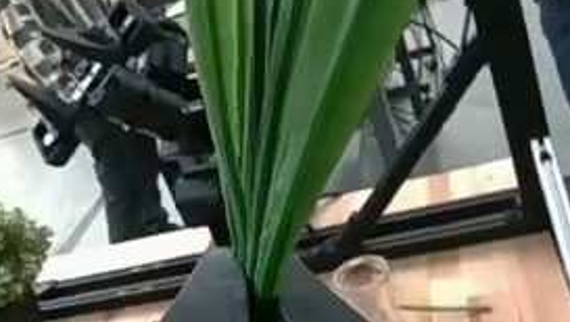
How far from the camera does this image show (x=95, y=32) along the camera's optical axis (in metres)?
0.668

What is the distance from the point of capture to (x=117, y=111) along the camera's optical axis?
2.284ft

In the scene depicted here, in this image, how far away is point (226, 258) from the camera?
103mm

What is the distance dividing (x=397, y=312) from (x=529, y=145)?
21.8 cm

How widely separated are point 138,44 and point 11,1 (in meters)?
1.374

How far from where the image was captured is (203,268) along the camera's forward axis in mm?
98

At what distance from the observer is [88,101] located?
0.682 metres

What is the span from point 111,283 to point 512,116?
581 mm

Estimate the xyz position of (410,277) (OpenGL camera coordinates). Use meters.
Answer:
(0.136, -0.129, -0.775)

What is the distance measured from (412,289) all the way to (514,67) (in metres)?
0.253

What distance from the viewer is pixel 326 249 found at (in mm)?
836

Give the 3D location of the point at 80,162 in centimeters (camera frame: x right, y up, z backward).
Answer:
(-131.3, -0.7, -419.8)

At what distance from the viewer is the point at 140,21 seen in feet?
2.193

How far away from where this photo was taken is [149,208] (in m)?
2.408

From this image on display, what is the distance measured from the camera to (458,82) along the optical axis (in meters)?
0.706

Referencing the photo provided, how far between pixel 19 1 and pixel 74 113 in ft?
4.450

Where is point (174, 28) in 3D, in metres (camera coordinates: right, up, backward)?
(-0.131, 0.155, -0.783)

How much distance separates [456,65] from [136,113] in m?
0.330
